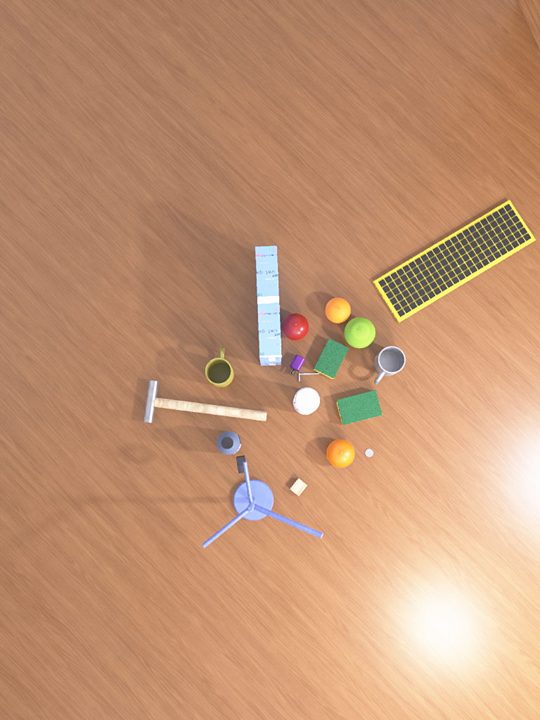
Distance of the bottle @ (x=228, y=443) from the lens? 6.4 feet.
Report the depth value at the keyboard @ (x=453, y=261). 7.0 feet.
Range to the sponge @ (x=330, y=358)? 6.8 feet.
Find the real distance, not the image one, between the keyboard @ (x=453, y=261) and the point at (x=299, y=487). 2.4 feet.
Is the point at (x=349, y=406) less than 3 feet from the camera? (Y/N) N.
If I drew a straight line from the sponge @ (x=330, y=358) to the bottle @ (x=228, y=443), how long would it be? 1.2 feet.
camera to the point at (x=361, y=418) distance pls 6.8 feet.
